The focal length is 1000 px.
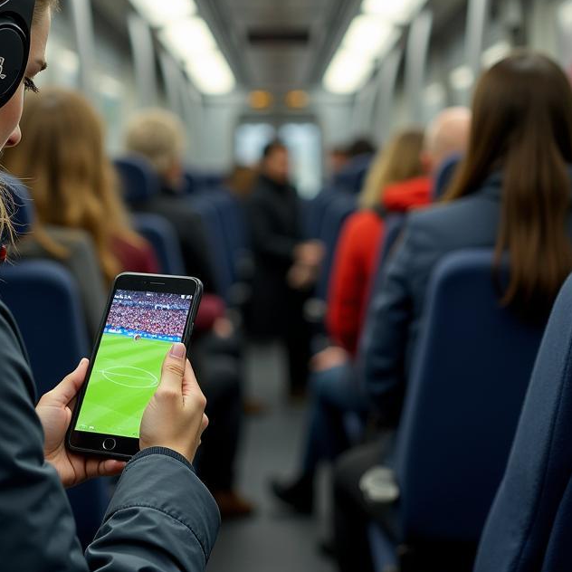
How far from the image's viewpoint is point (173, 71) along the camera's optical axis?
11.4 metres

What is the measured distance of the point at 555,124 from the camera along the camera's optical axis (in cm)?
221

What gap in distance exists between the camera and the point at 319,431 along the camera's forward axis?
4.12 meters

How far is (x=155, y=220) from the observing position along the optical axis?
12.5 feet

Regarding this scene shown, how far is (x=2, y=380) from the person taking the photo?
801 millimetres

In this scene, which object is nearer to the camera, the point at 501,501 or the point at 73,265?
the point at 501,501

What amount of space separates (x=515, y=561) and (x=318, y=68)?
39.6ft

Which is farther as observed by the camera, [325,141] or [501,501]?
[325,141]

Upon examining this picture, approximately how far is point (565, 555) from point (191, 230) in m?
3.21

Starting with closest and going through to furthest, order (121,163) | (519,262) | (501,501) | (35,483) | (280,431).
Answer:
(35,483) → (501,501) → (519,262) → (121,163) → (280,431)

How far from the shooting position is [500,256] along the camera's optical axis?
2087mm

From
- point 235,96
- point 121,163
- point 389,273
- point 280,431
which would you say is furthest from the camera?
point 235,96

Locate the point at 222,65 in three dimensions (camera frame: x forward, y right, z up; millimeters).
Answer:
(12301, -792, 2743)

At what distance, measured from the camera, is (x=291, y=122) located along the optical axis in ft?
54.9

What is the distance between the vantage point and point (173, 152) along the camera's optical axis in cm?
501

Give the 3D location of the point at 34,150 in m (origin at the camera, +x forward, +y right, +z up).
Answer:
(2.74, -0.70, 0.38)

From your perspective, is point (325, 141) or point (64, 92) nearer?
point (64, 92)

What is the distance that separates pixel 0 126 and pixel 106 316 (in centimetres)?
32

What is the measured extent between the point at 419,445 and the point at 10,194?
1045mm

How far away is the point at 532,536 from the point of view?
138 cm

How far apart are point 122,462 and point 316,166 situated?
52.2 ft

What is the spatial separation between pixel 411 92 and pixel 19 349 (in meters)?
7.80

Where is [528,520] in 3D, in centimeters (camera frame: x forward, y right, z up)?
(138, 32, -31)
